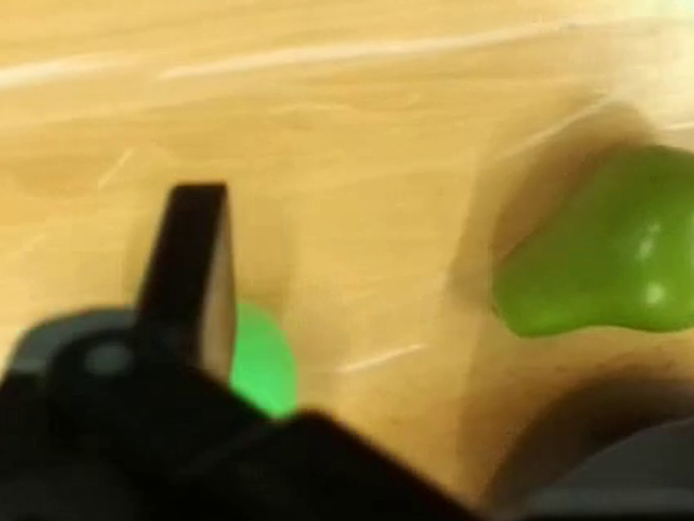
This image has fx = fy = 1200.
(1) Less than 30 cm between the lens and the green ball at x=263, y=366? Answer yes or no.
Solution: No
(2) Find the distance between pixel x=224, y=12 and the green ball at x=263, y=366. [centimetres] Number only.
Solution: 12.3
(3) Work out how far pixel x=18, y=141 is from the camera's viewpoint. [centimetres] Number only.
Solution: 39.0
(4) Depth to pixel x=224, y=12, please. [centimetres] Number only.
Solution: 38.5
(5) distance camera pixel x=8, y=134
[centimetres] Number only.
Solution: 38.9
